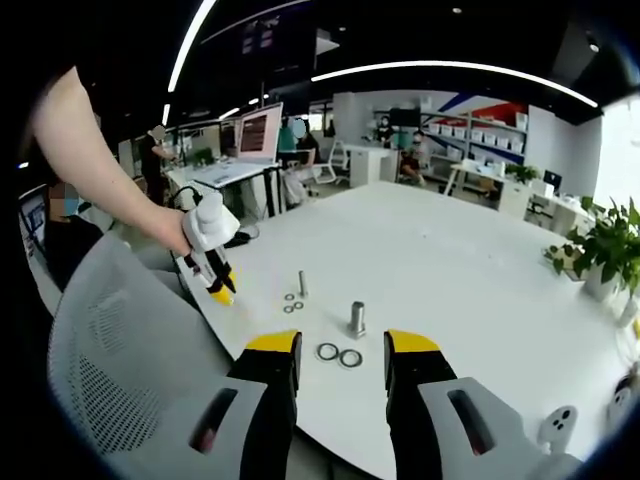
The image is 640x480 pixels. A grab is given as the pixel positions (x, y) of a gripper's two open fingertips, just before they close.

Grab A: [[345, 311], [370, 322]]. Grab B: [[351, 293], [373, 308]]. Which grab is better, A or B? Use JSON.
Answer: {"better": "A", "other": "misses"}

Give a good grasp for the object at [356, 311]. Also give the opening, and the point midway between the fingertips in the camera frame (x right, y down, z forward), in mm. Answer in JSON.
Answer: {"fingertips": [[341, 310], [372, 326]], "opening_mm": 57, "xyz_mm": [35, 123, 308]}

